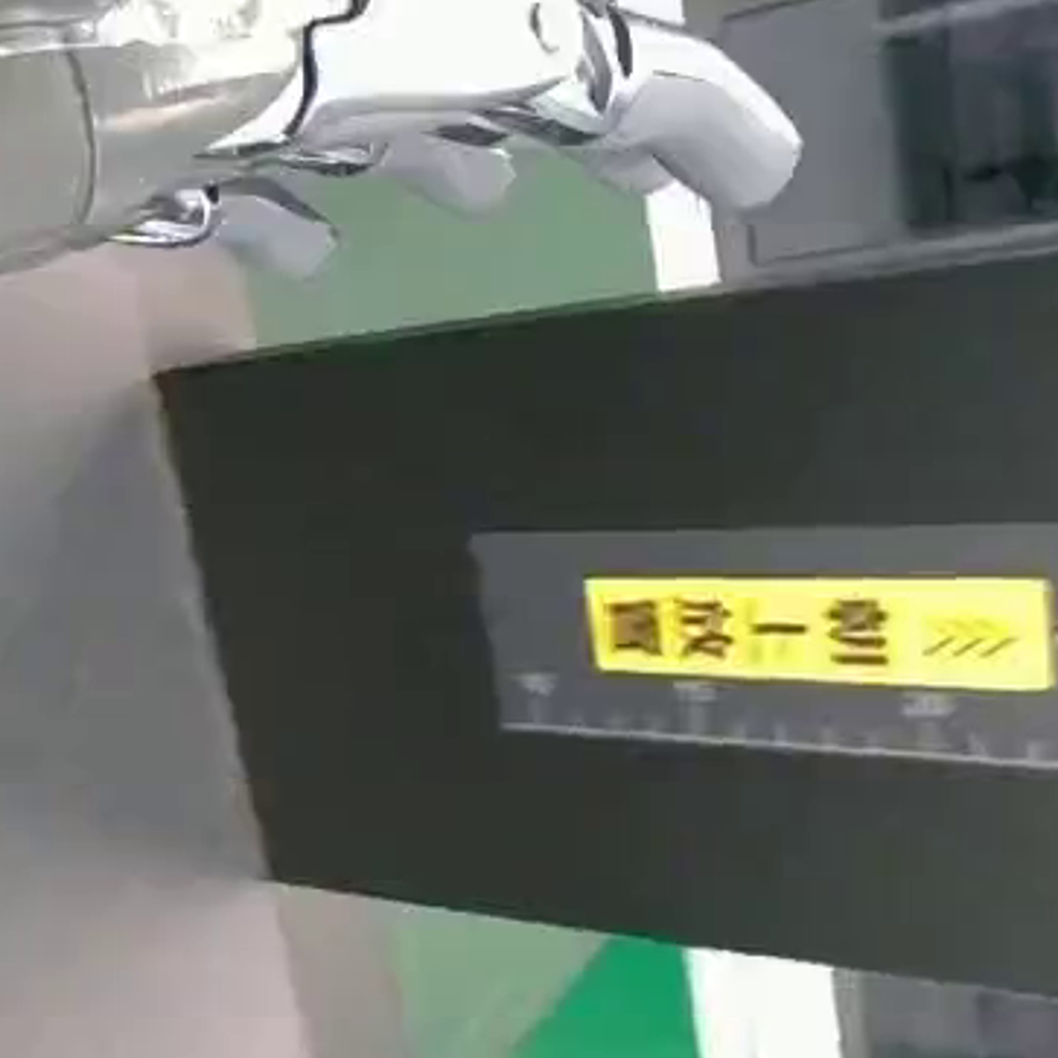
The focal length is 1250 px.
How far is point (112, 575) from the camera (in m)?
0.313
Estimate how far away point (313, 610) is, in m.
0.315
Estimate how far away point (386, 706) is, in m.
0.310
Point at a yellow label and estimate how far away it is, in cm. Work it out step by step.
Pixel: (916, 633)
Opposite edges: (590, 633), (1050, 633)
Span in the image = 1050 - 590 = 460 px
Actual span ≈ 9.3 cm
Depth = focal length * actual span / span in the image = 1250 * 9.3 / 460 = 25.3 cm
